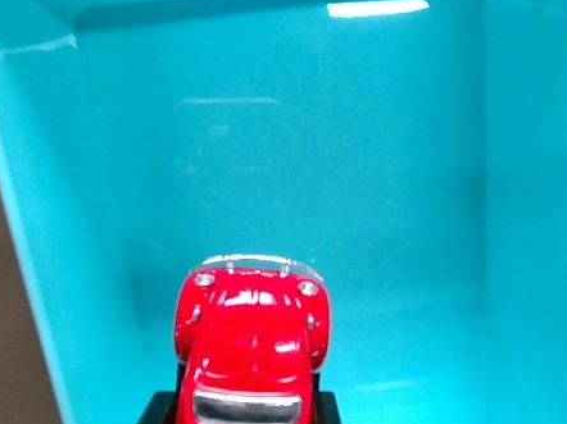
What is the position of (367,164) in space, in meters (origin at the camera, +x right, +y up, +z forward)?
(0.048, 0.027, 0.285)

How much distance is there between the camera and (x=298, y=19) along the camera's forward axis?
26.3 centimetres

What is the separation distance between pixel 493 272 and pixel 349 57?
0.150 metres

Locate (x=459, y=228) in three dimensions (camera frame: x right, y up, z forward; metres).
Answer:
(0.105, -0.010, 0.296)

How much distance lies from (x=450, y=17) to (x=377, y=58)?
43 mm

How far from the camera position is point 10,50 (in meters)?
0.190

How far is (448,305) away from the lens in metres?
0.305

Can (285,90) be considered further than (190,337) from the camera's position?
Yes

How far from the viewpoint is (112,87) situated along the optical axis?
266 mm

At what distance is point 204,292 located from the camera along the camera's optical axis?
0.154m

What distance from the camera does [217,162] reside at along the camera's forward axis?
0.916 ft

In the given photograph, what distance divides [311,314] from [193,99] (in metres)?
0.159

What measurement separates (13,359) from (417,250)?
0.261 metres

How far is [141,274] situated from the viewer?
29.1 cm

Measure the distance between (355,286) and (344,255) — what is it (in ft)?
0.069

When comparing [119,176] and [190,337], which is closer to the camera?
[190,337]

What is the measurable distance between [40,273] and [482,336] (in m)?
0.257

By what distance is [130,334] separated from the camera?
284mm

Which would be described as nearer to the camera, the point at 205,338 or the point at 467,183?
the point at 205,338

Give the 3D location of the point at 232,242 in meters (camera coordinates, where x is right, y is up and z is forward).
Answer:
(-0.030, -0.018, 0.289)

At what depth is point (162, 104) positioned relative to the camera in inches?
10.64
